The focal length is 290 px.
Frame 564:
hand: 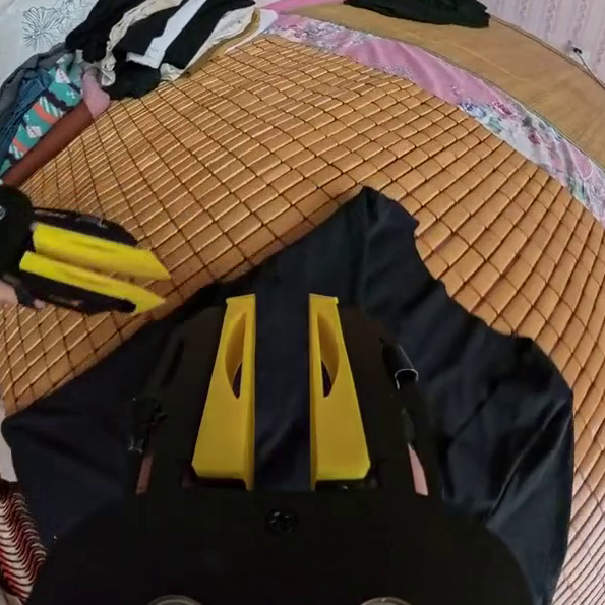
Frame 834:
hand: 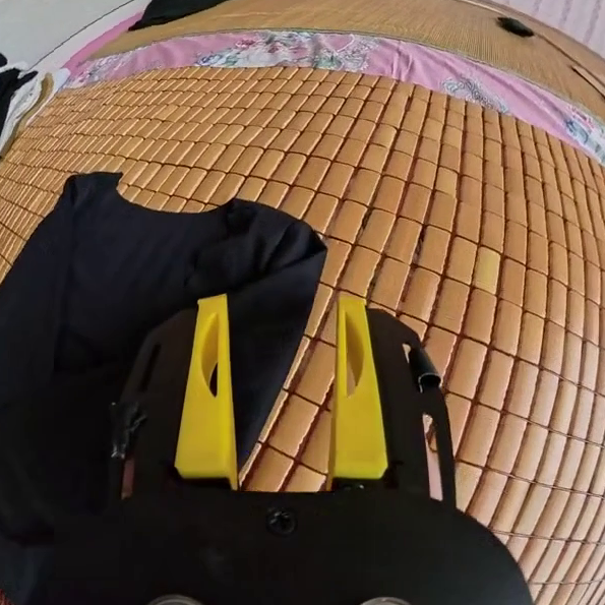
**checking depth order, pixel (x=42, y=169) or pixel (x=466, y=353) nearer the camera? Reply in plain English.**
Between pixel (x=42, y=169) and pixel (x=466, y=353), the one closer to the camera is pixel (x=466, y=353).

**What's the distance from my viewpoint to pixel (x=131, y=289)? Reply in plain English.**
Along the camera's viewing axis, pixel (x=131, y=289) is 0.217 m out.

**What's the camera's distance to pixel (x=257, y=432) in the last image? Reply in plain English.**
The distance from the camera to pixel (x=257, y=432) in the last image is 0.162 m.

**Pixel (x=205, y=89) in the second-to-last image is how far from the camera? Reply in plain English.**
The camera depth at pixel (x=205, y=89) in the second-to-last image is 0.437 m.

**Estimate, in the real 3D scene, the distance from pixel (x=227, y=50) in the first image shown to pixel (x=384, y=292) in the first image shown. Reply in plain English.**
distance from pixel (x=227, y=50) in the first image shown to pixel (x=384, y=292) in the first image shown is roughly 0.689 m

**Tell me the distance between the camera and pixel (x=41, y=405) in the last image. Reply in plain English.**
The distance from the camera to pixel (x=41, y=405) in the last image is 0.169 m.

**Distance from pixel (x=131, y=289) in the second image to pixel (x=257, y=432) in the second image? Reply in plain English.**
The estimated distance from pixel (x=131, y=289) in the second image to pixel (x=257, y=432) in the second image is 0.159 m.

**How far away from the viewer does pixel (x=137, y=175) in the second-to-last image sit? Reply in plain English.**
The camera depth at pixel (x=137, y=175) in the second-to-last image is 0.353 m.

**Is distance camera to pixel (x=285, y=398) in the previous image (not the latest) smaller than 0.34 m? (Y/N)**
Y

